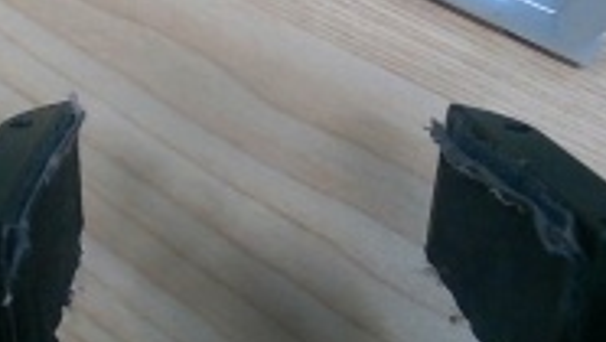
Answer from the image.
the spot at column 164, row 288 camera depth = 12.6 cm
range the spot at column 180, row 203 to the spot at column 281, row 210 = 1.9 cm
further back: the spot at column 591, row 219 or the spot at column 301, row 177 = the spot at column 301, row 177
the spot at column 171, row 171 depth value = 13.5 cm
camera depth of the spot at column 281, row 210 = 13.5 cm
